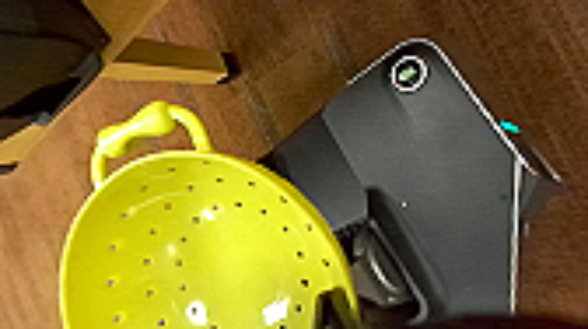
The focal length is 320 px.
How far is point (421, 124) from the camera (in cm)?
50.6
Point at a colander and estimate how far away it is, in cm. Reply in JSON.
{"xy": [204, 250], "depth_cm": 17.0}
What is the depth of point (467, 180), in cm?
47.6
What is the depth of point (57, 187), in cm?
215.8
